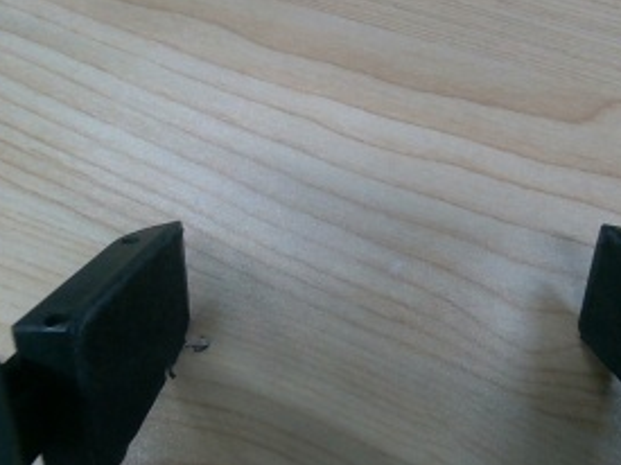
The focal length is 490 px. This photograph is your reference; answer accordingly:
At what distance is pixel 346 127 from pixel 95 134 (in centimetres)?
6.5

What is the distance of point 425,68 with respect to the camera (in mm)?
133

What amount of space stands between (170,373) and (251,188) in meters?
0.045

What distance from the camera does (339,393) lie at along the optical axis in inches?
3.80

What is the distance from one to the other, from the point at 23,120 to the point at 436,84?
110mm

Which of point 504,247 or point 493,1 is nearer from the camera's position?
point 504,247

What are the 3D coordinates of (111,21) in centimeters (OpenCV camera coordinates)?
(-5.9, -6.3, 14.8)

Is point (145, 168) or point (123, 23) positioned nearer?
point (145, 168)

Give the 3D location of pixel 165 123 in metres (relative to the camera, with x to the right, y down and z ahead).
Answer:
(-0.037, -0.028, 0.129)

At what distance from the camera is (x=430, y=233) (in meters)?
0.111

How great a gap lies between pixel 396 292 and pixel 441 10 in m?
0.090

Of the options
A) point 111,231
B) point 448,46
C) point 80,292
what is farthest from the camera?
point 448,46

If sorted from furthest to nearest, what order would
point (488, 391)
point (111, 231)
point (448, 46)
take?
point (448, 46) > point (111, 231) > point (488, 391)

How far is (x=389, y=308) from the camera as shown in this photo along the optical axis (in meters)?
0.104

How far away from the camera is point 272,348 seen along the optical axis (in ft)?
0.332

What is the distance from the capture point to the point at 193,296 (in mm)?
108

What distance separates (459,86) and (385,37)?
1.06 inches

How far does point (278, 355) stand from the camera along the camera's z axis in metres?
0.101

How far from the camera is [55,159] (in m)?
0.126

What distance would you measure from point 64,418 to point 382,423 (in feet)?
0.183

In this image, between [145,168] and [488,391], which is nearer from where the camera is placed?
[488,391]

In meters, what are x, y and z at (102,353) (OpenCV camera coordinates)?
(-0.027, 0.016, 0.065)

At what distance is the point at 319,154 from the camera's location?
122 millimetres
